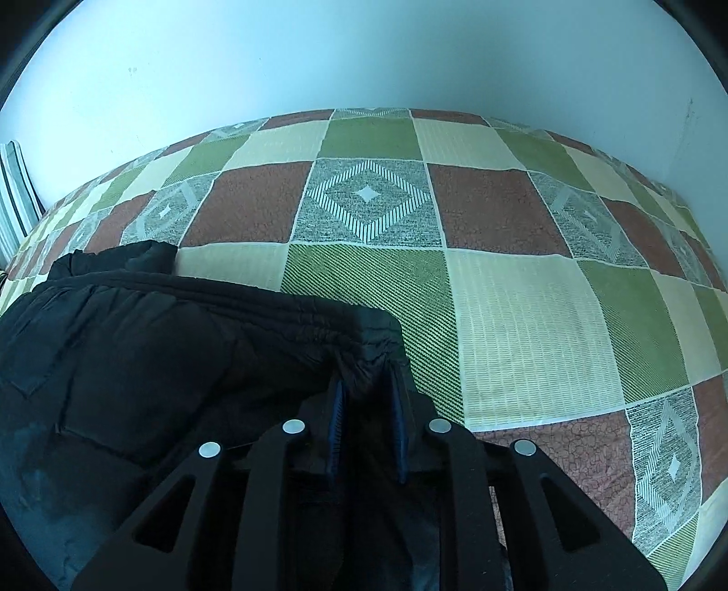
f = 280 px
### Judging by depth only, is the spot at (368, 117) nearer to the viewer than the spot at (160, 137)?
Yes

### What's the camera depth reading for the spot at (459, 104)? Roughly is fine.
Roughly 314 millimeters from the viewpoint.

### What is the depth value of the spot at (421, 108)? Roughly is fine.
That's 326 millimeters.

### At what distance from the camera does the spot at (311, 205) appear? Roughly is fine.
The spot at (311, 205) sits about 195 millimeters away.

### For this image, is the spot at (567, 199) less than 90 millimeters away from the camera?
No

